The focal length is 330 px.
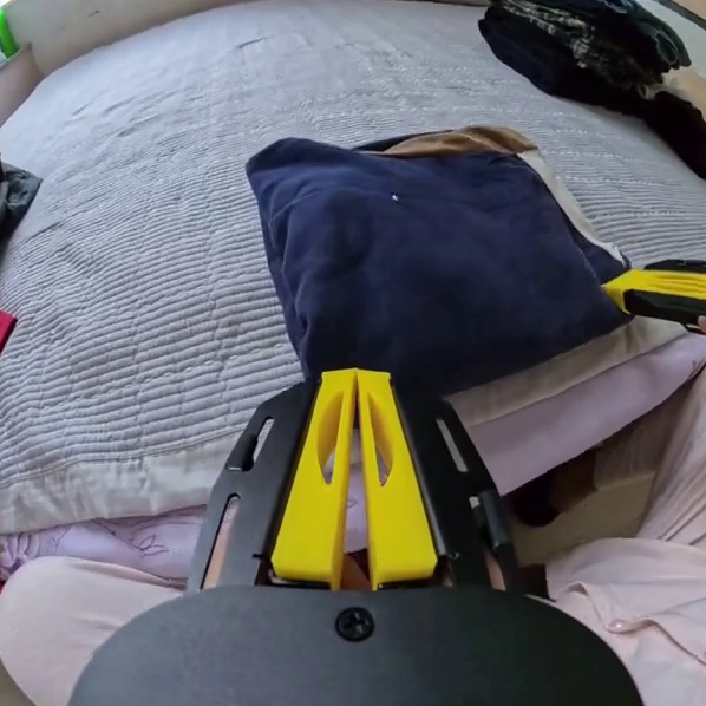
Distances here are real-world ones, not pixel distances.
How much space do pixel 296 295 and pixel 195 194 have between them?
0.777 feet

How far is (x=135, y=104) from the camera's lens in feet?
1.634

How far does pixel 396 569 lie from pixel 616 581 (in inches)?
13.43

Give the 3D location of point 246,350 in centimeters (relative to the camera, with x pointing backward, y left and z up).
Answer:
(-24.6, 8.2, 0.3)

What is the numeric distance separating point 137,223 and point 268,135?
8.19 inches

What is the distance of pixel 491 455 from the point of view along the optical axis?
0.224 m

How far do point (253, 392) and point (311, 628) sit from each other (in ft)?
0.659

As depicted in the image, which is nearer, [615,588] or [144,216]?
[615,588]

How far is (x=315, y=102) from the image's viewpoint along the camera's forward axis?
433mm

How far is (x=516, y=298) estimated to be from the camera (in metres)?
0.215

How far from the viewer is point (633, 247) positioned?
30.2 centimetres

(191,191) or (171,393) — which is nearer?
(171,393)

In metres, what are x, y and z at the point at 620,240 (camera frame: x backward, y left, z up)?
(-0.303, -0.317, 0.137)

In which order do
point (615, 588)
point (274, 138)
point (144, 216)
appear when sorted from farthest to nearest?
1. point (274, 138)
2. point (144, 216)
3. point (615, 588)

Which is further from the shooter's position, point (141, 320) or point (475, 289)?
point (141, 320)

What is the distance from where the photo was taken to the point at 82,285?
0.277 metres

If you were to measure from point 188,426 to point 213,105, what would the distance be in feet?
1.775

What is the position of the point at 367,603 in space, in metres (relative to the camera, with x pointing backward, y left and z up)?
(-0.047, -0.002, -0.043)

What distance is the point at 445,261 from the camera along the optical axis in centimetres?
21.4

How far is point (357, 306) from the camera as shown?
0.649ft

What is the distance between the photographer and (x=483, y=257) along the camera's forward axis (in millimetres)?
223

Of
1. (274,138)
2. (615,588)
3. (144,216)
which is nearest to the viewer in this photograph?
(615,588)

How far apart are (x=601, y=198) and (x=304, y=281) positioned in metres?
0.412
